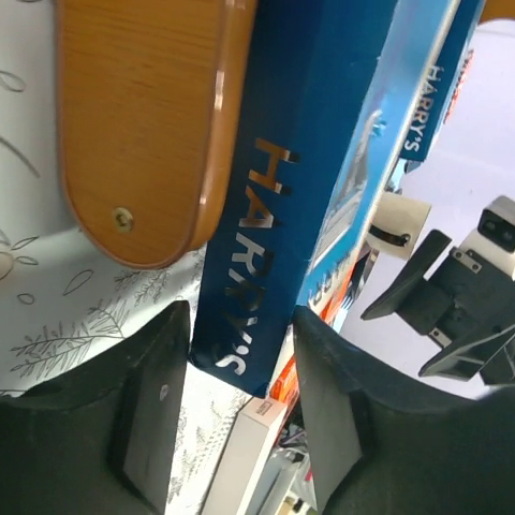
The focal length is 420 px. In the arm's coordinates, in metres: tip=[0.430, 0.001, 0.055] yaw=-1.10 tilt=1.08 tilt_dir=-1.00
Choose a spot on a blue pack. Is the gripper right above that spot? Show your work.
Blue pack: pixel (332, 63)
Going straight down, the gripper lands at: (149, 273)
Error right in the picture ≈ 0.010 m
Error up in the picture ≈ 0.084 m
Picture right, in the arm's axes = (cos(yaw), sin(yaw)) = (cos(-1.10), sin(-1.10)) = (0.454, -0.891)
Picture up, in the arm's axes = (-sin(yaw), cos(yaw)) = (0.891, 0.454)
Move = error right · picture right + error up · picture up = 0.010 · (0.454, -0.891) + 0.084 · (0.891, 0.454) = (0.079, 0.029) m
Target = tip + move = (0.430, 0.001) + (0.079, 0.029) = (0.509, 0.030) m
Distance to move = √(0.079² + 0.029²) = 0.084 m
Lined up (within 0.02 m)? 0.084 ≥ 0.02, so no
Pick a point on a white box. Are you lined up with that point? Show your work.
White box: pixel (255, 429)
Going straight down, the gripper lands at: (149, 273)
Error right in the picture ≈ 0.066 m
Error up in the picture ≈ -0.259 m
Picture right, in the arm's axes = (cos(yaw), sin(yaw)) = (cos(-1.10), sin(-1.10)) = (0.454, -0.891)
Picture up, in the arm's axes = (-sin(yaw), cos(yaw)) = (0.891, 0.454)
Move = error right · picture right + error up · picture up = 0.066 · (0.454, -0.891) + (-0.259) · (0.891, 0.454) = (-0.201, -0.176) m
Target = tip + move = (0.430, 0.001) + (-0.201, -0.176) = (0.229, -0.175) m
Distance to move = √((-0.201)² + (-0.176)²) = 0.267 m
Lined up (within 0.02 m)? 0.267 ≥ 0.02, so no
